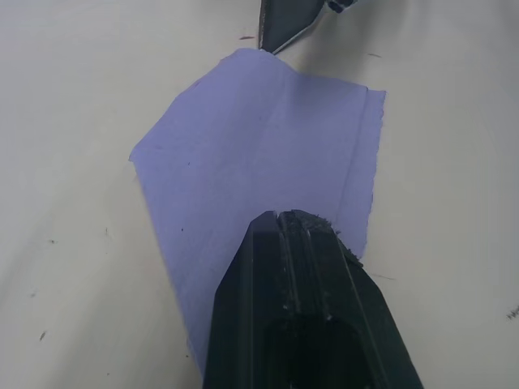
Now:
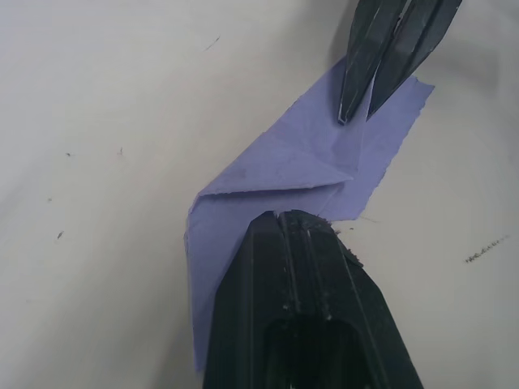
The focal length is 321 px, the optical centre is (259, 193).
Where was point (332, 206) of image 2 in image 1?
hidden
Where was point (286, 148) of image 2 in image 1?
hidden
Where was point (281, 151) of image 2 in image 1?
hidden
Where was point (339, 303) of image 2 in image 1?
on the gripper
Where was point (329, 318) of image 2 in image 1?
on the gripper
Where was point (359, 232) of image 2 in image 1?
hidden
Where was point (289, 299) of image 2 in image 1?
on the gripper
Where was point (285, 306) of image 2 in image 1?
on the gripper
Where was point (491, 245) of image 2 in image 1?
out of view
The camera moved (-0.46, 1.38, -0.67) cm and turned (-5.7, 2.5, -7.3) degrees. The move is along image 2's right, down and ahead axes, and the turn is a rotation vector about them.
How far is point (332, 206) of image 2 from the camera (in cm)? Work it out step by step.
Match in image 1: hidden, so can't triangulate
Depth by eye ≈ 10.6 cm
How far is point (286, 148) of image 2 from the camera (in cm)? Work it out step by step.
Match in image 1: hidden, so can't triangulate
Depth by eye ≈ 11.5 cm
